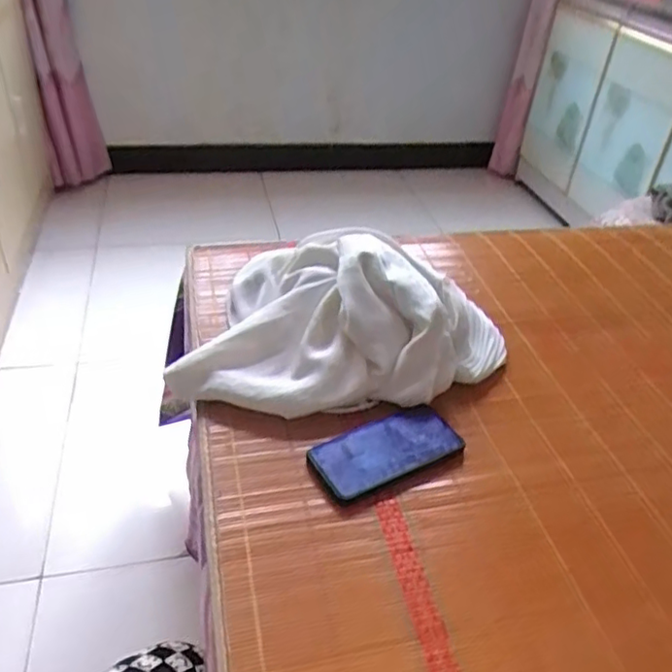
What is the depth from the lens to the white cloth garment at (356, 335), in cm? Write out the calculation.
Edge pixels: (163, 376), (504, 339)
Physical size across the view ≈ 42.3 cm
Size in pixels = √((504 − 163)² + (376 − 339)²) = 343 px
Focal length ≈ 620 px
Distance = focal length × physical size / size in pixels = 620 × 42.3 / 343 = 76.5 cm
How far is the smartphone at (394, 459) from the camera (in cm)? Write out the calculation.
Edge pixels: (319, 479), (448, 424)
Physical size across the view ≈ 14.9 cm
Size in pixels = √((448 − 319)² + (479 − 424)²) = 140 px
Distance = focal length × physical size / size in pixels = 620 × 14.9 / 140 = 66.0 cm
